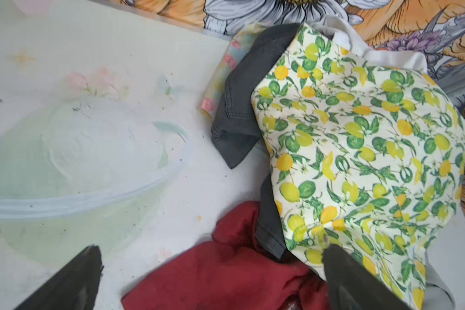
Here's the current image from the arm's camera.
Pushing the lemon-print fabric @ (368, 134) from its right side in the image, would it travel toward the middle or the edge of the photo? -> The middle.
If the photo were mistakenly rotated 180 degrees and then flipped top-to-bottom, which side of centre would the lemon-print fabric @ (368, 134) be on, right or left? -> Left.
